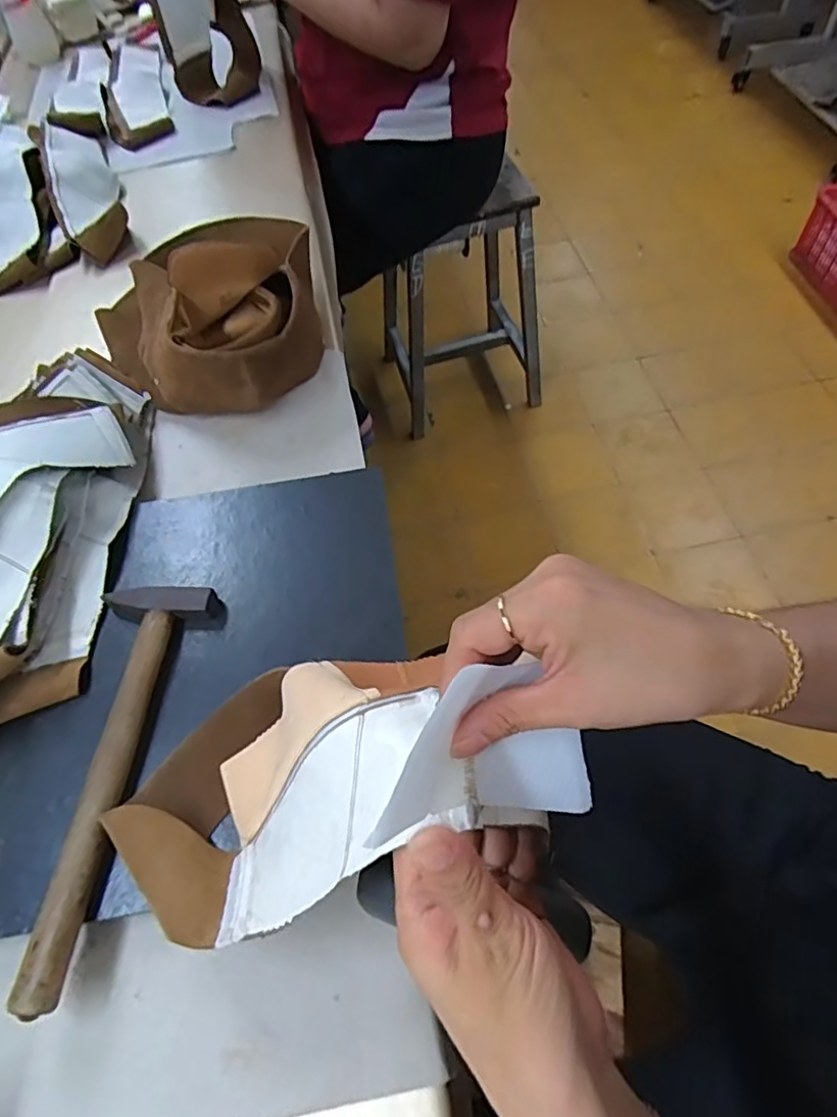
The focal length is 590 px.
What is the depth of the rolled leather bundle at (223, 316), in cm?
58.9
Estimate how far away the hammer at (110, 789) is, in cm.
38.1
